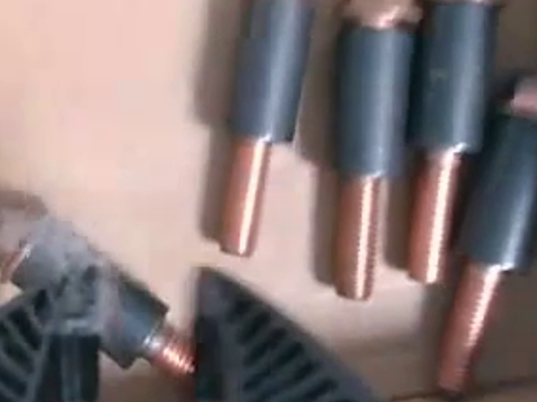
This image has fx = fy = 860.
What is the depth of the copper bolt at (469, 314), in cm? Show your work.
Physical size ≈ 3.1 cm
Edge pixels: (446, 394), (484, 266)
Apparent size = sqrt((484 - 446)^2 + (394 - 266)^2) = 134 px
Depth = focal length * physical size / apparent size = 860 * 3.1 / 134 = 19.9 cm
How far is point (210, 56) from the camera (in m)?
0.214
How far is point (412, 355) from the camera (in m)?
0.208
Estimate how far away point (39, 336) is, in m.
0.115
